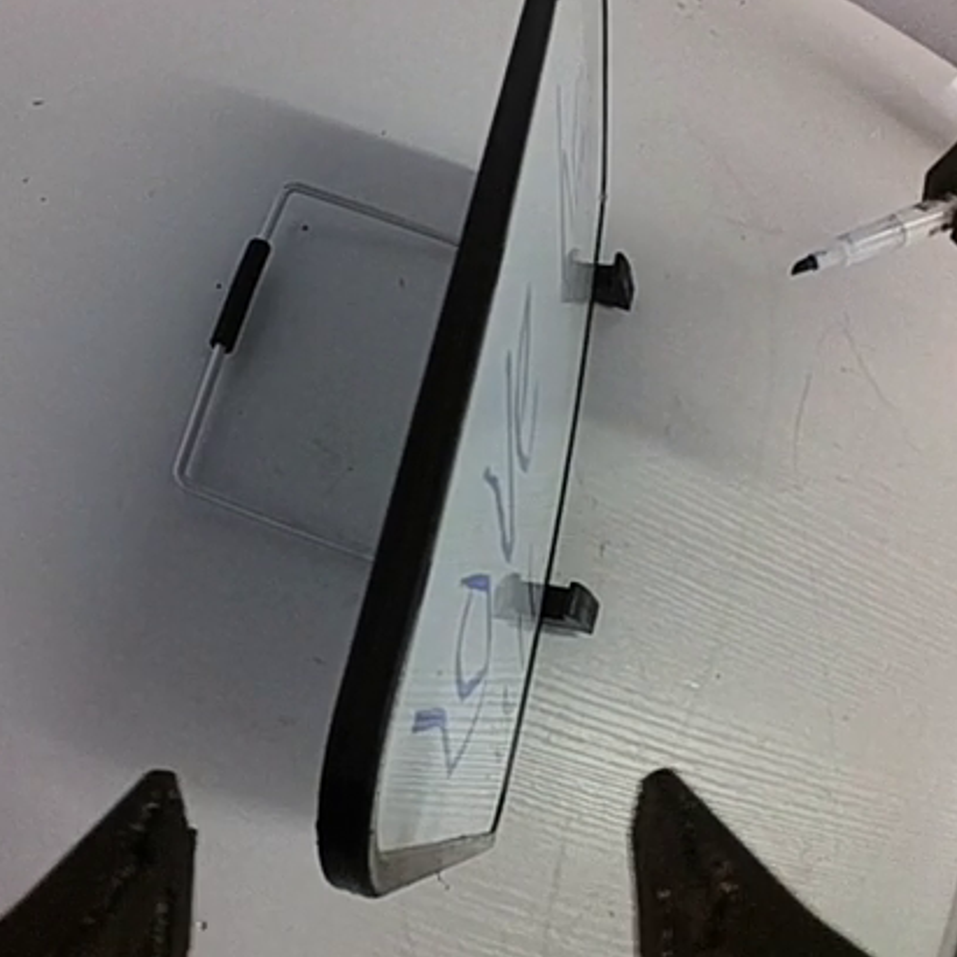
where's the marker at (930, 220) from the tool tip, lateral vertical and depth -> 138 mm right, 55 mm up, 124 mm forward
